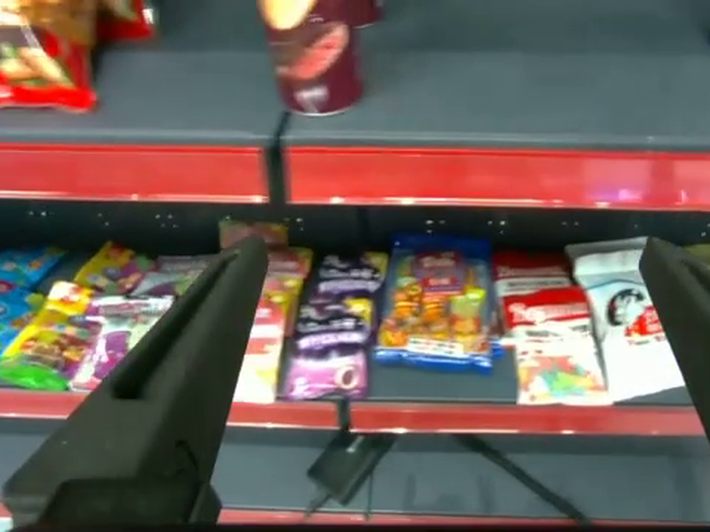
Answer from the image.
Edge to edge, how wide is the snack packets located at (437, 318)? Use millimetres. About 165mm across.
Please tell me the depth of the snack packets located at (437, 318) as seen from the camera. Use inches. It's 27.6in away.
